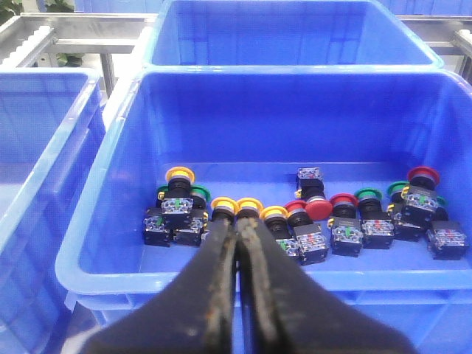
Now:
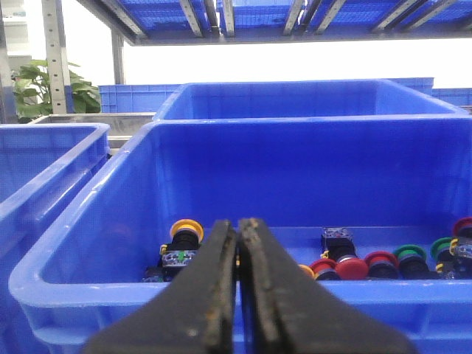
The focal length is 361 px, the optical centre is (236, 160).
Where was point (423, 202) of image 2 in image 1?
[389, 143]
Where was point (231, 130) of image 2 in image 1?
[219, 79]
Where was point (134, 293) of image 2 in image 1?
[153, 281]
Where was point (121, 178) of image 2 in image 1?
[122, 145]
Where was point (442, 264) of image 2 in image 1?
[393, 205]
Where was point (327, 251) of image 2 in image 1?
[300, 189]
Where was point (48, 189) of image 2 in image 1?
[59, 160]
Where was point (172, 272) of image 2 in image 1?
[170, 217]
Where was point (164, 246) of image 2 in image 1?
[162, 193]
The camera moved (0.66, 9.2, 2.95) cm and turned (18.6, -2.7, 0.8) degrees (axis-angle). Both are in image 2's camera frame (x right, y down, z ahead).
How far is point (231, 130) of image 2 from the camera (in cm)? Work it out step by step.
Match in image 1: (219, 79)
Lens distortion: small
Without the rotation = (219, 79) rotated by (-18.6, 2.7, -0.8) degrees = (236, 198)
Parallax in y = 198 - 130 = 68 px
Pixels from centre = 198 - 160 = 38 px
Depth = (focal length · move down - pixels from centre · move ahead) / parallax = (361 · 9.2 - 38 · 2.95) / 68 = (3321.2 - 112.1) / 68 = 3209.1 / 68 = 47.2 cm
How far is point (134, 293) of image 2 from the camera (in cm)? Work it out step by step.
Match in image 1: (153, 281)
Lens distortion: small
Without the rotation = (153, 281) rotated by (-18.6, 2.7, -0.8) degrees = (160, 432)
Parallax in y = 432 - 293 = 139 px
Pixels from centre = 432 - 160 = 272 px
Depth = (focal length · move down - pixels from centre · move ahead) / parallax = (361 · 9.2 - 272 · 2.95) / 139 = (3321.2 - 802.4) / 139 = 2518.8 / 139 = 18.1 cm
